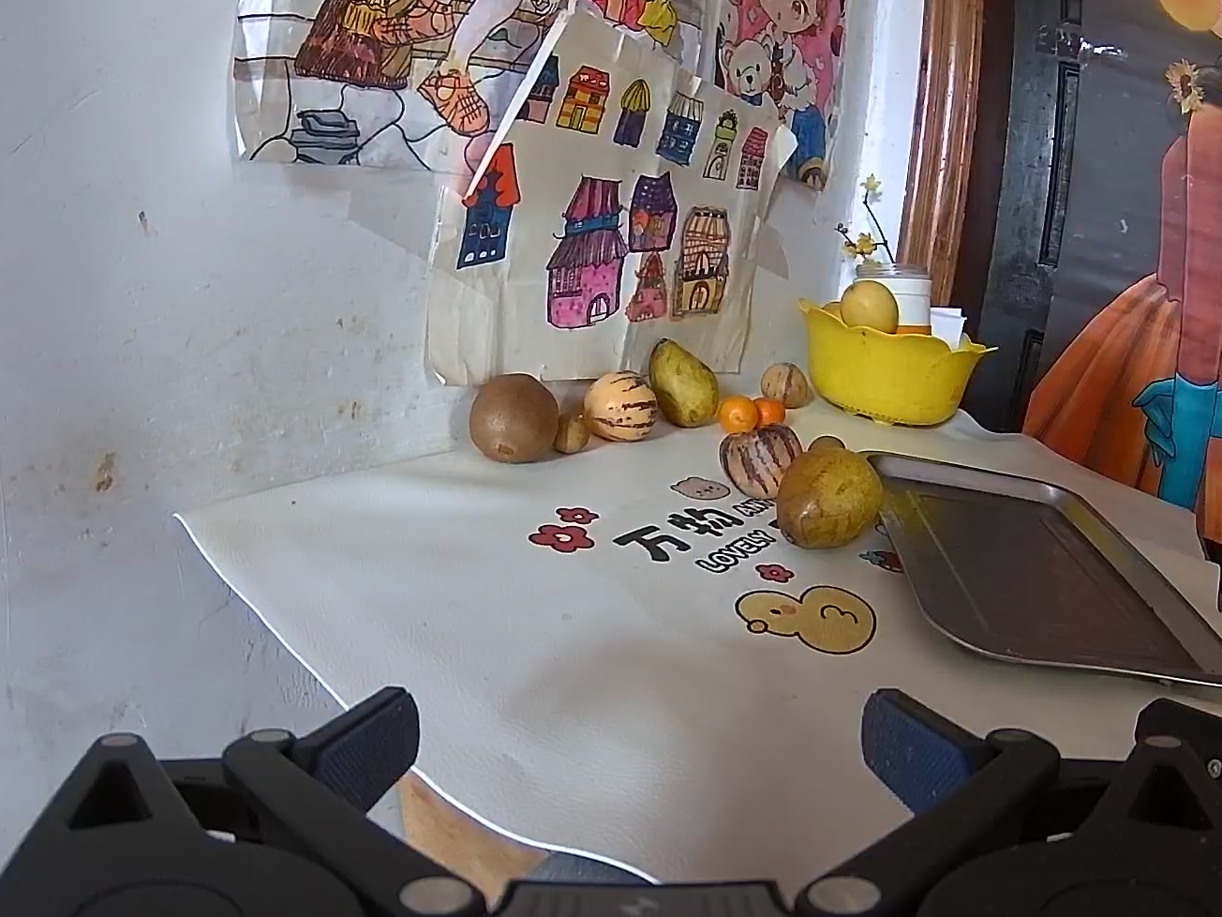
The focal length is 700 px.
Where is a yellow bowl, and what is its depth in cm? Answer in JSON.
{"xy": [886, 376], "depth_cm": 62.8}
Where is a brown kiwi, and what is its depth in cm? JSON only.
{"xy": [516, 414], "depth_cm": 41.2}
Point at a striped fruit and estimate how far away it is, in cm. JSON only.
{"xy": [620, 406], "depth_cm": 47.6}
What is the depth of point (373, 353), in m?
0.37
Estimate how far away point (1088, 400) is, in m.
0.84
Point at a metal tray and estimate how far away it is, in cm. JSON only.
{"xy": [1016, 567], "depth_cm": 38.0}
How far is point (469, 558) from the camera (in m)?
0.31
